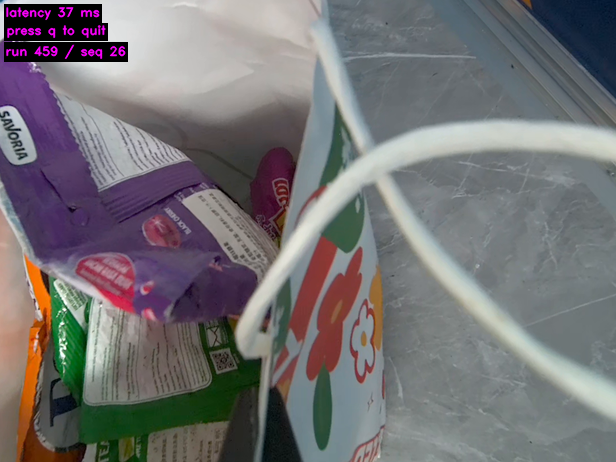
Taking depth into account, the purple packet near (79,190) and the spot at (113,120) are 30 millimetres apart.
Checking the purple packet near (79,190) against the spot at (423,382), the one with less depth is the purple packet near (79,190).
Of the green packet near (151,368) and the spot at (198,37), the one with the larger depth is the green packet near (151,368).
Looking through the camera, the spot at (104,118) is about 134 millimetres away.
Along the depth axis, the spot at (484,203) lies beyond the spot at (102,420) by 168 millimetres.
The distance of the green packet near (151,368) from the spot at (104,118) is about 104 millimetres.
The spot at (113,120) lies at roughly 136 millimetres from the camera.
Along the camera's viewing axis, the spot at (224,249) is 135 millimetres out.
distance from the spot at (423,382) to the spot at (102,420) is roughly 229 millimetres
